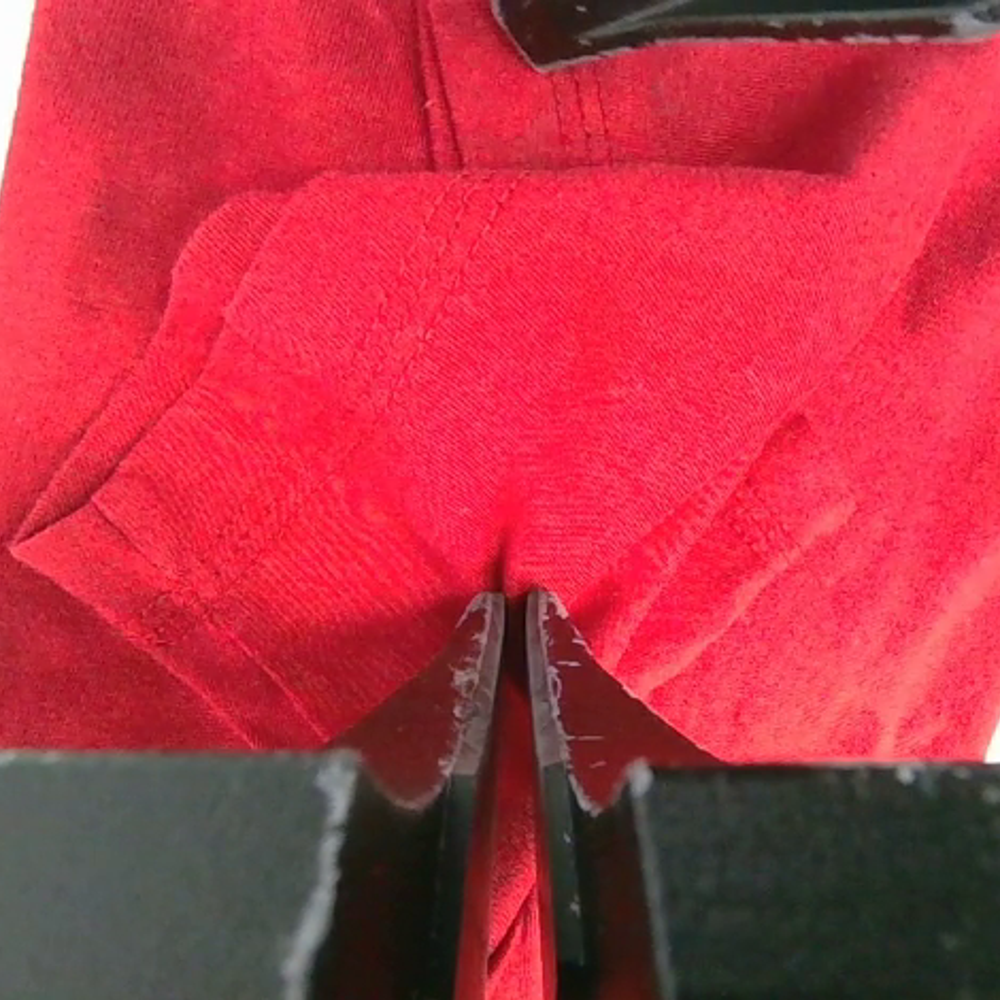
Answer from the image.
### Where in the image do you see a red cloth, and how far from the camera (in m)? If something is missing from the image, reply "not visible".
(515, 384), 0.138 metres

